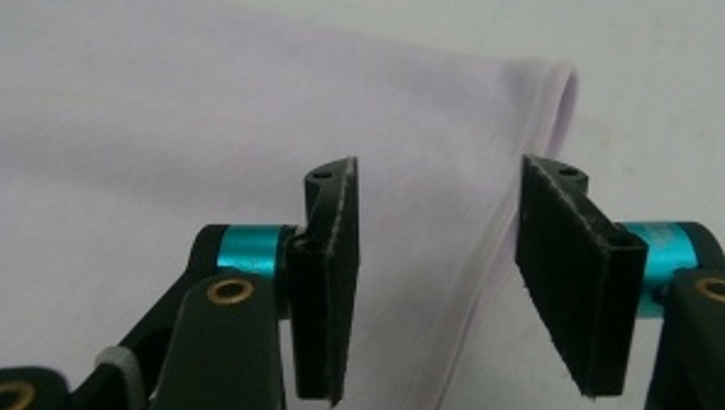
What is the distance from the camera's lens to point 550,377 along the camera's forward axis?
0.432 ft

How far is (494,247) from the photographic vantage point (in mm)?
154

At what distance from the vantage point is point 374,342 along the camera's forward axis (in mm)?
143

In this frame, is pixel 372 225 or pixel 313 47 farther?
pixel 313 47

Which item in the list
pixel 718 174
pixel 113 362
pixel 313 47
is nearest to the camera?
pixel 113 362

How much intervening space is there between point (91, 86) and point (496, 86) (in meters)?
0.17

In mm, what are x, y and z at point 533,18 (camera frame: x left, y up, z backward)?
(-70, 76, -209)

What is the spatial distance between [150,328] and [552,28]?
0.622ft

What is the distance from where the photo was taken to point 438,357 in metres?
0.14

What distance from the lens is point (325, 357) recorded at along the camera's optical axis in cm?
7.8

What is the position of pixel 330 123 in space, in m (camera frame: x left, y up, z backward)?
(0.011, 0.030, -0.191)

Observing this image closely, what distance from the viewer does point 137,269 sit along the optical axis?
0.17 meters

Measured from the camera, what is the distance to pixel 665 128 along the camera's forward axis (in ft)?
0.56

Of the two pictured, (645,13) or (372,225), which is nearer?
(372,225)

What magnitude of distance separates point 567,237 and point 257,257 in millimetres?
48

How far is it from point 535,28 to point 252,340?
0.613 feet

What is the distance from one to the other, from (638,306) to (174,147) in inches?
6.56

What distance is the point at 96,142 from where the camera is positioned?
0.666 feet

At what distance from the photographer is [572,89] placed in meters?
0.18

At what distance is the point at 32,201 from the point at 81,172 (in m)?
0.02

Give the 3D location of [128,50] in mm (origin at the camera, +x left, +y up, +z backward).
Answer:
(103, 68, -234)

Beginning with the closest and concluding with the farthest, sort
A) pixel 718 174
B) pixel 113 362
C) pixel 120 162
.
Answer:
pixel 113 362, pixel 718 174, pixel 120 162

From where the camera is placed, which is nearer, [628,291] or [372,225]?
[628,291]
